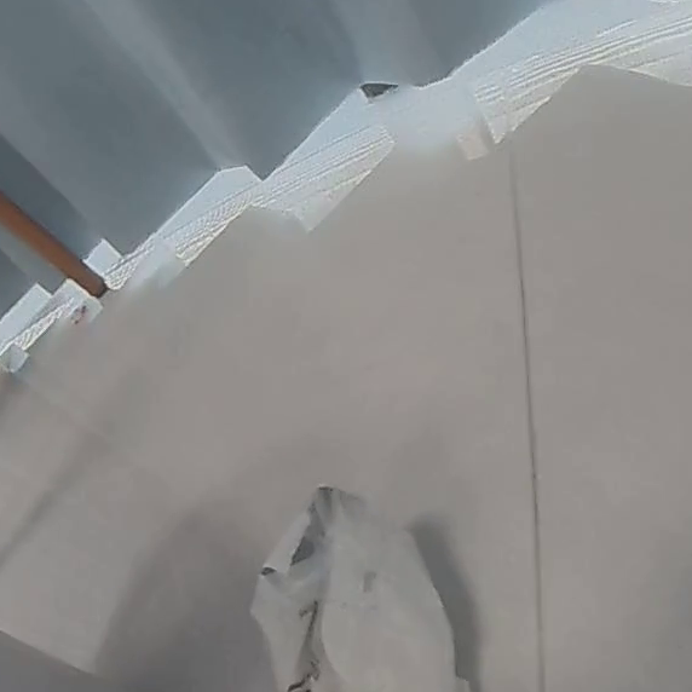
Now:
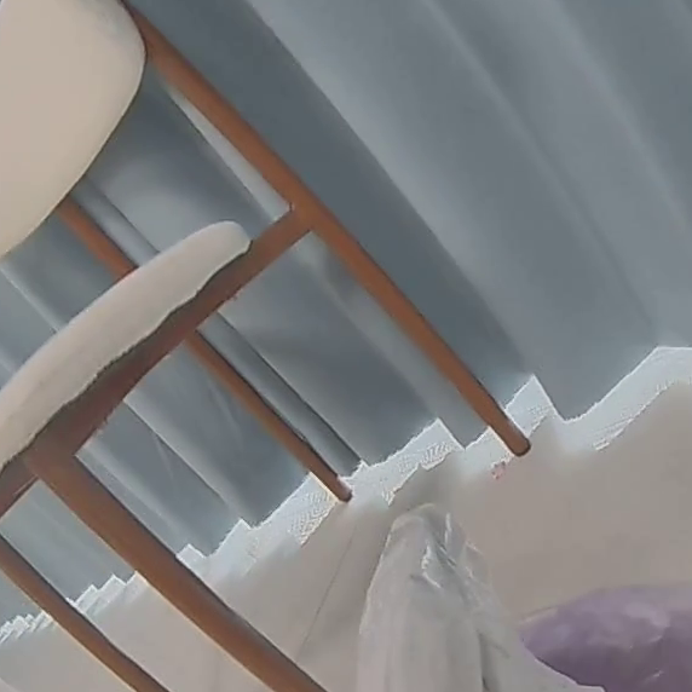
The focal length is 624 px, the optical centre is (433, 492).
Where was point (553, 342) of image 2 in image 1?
[93, 176]
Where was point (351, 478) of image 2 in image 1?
out of view
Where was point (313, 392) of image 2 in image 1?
out of view
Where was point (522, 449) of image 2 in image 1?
[99, 292]
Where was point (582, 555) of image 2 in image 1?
[100, 393]
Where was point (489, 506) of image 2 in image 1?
[61, 353]
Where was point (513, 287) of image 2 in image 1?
[34, 122]
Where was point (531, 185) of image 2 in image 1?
[47, 13]
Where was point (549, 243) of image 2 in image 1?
[72, 71]
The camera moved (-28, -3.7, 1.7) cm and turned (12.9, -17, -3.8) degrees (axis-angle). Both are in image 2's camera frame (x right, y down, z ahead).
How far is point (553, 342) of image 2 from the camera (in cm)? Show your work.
Same point in image 1: (93, 176)
Lens distortion: too large to triangulate
Depth by eye ≈ 66.5 cm
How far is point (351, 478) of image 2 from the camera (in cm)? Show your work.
Same point in image 1: out of view, so can't triangulate
Depth by eye ≈ 99.2 cm
